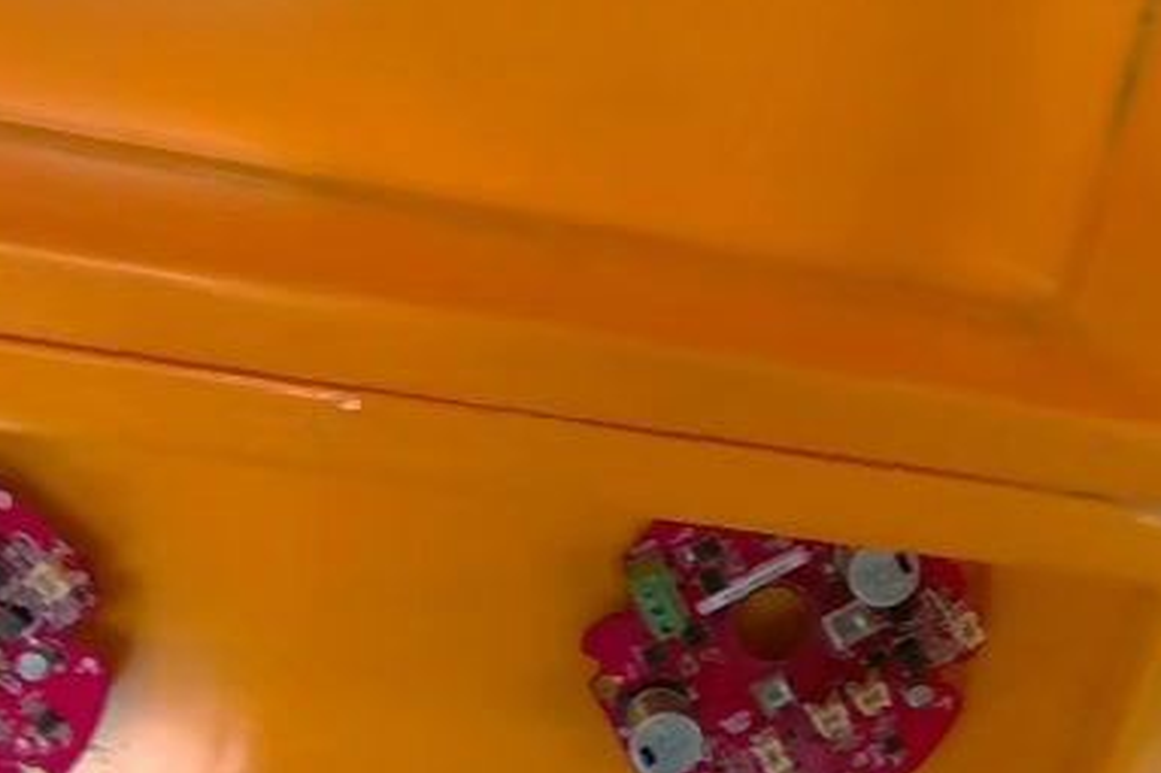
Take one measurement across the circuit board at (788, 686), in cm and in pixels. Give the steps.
Physical size ≈ 9.2 cm
Opposite edges: (589, 659), (958, 709)
Size in the image = √((958 - 589)² + (709 - 659)²) = 372 px
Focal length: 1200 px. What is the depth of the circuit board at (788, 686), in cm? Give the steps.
Distance from the camera = focal length × physical size / size in the image = 1200 × 9.2 / 372 = 29.7 cm
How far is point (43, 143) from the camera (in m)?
0.229
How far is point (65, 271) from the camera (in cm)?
17.9
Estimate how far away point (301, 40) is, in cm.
23.3
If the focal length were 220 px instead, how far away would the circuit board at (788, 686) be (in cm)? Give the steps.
Distance from the camera = focal length × physical size / size in the image = 220 × 9.2 / 372 = 5.4 cm
